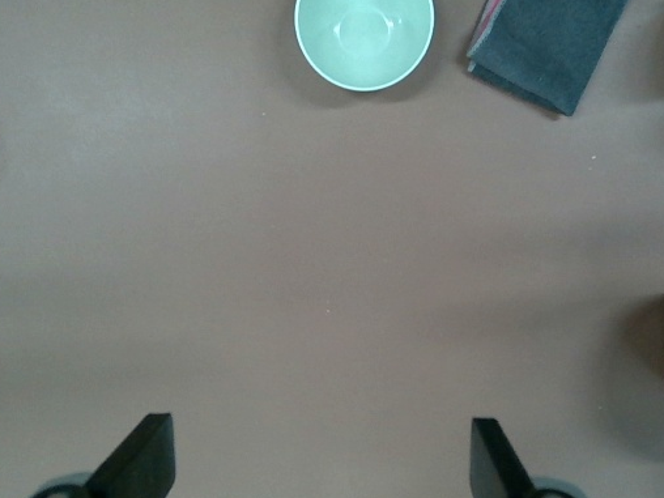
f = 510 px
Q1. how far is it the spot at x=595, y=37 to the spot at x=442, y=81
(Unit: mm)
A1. about 148 millimetres

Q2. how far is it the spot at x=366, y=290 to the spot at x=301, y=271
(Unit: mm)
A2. about 71 millimetres

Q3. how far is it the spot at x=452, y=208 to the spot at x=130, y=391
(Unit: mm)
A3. about 403 millimetres

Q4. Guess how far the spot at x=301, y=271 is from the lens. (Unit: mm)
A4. about 533 millimetres

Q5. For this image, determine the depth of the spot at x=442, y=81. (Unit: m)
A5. about 0.489 metres

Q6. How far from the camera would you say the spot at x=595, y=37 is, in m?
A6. about 0.461 metres

